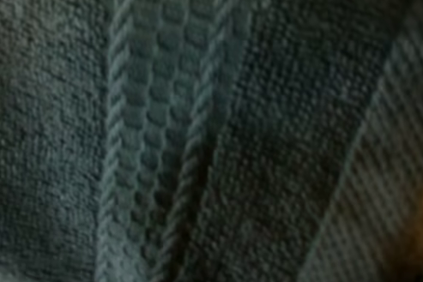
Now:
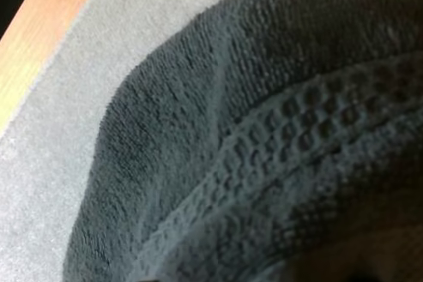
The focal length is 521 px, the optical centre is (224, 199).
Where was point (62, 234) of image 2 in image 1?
out of view
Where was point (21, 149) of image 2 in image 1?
out of view
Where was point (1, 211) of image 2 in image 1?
out of view
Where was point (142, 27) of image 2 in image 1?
out of view
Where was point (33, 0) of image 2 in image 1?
out of view
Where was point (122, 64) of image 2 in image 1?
out of view
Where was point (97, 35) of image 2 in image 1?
out of view
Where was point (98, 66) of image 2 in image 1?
out of view
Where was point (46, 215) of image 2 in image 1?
out of view
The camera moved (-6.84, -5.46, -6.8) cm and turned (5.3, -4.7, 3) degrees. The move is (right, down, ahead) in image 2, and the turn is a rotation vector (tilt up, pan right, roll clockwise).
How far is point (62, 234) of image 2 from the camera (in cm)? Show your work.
Same point in image 1: out of view, so can't triangulate
Depth ≈ 35.0 cm
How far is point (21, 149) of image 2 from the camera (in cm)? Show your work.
Same point in image 1: out of view, so can't triangulate
Depth ≈ 37.2 cm
